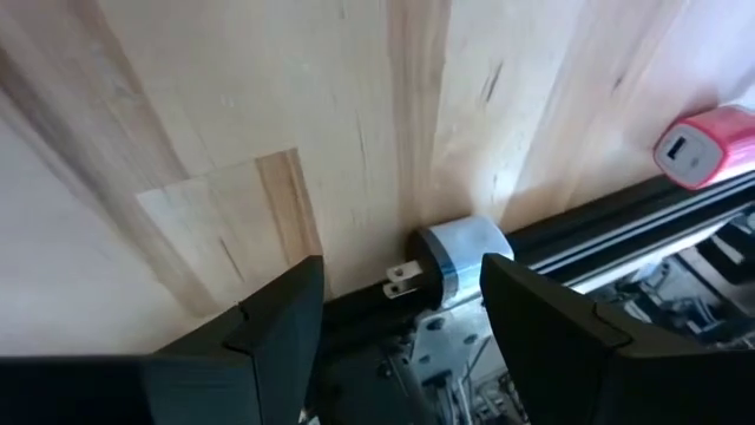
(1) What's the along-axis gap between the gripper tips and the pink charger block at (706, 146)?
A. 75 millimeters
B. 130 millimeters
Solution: A.
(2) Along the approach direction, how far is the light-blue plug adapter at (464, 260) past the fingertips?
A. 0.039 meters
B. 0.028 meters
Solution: A.
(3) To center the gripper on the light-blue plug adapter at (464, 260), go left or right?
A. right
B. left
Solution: A.
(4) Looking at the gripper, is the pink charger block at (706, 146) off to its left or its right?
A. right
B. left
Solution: A.
